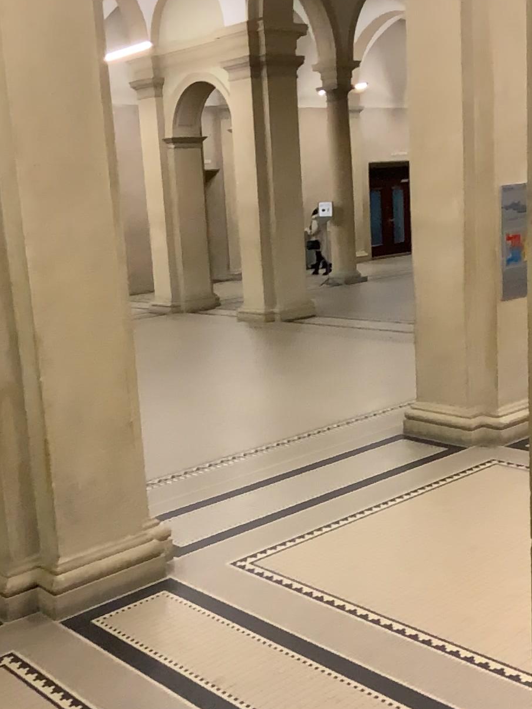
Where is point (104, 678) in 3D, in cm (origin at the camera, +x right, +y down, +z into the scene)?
(-73, 147, 424)

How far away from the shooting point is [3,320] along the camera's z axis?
485 cm

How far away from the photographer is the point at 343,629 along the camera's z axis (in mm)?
4565

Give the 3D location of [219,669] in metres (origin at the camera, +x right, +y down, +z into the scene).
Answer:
(-0.21, 1.44, 4.28)

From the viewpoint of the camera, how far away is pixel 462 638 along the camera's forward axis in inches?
174

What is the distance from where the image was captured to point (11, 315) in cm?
486

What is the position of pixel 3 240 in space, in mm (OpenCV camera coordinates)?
(-1348, -583, 4796)

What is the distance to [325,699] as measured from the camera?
3.98m

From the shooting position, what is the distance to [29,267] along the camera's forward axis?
4893mm

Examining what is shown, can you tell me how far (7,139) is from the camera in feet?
15.4

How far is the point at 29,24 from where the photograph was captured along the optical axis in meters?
4.72

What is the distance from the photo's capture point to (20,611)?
16.1 feet
